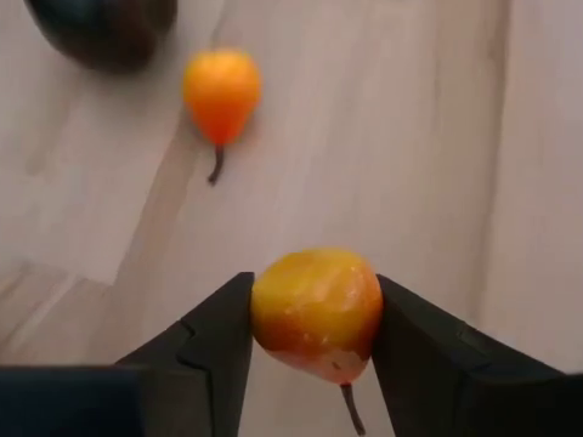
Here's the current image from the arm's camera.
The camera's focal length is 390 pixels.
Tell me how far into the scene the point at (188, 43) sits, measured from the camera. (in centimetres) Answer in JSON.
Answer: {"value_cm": 18.4}
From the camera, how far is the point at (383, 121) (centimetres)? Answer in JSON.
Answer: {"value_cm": 17.7}
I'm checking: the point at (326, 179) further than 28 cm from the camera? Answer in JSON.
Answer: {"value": false}
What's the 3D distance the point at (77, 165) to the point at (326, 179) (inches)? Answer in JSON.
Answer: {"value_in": 4.1}
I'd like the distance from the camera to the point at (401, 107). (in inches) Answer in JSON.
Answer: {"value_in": 7.1}
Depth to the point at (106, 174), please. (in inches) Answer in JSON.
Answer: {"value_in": 6.3}
